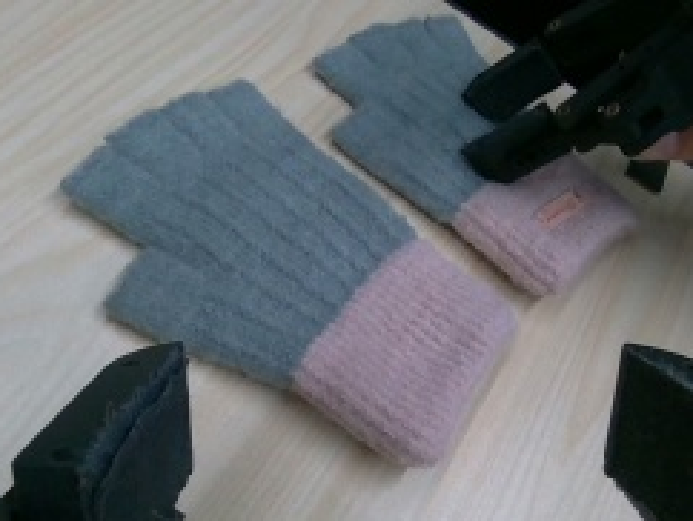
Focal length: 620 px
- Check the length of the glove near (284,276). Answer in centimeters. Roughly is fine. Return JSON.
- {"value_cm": 16}
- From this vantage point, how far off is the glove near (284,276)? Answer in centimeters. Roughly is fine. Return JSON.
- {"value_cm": 21}
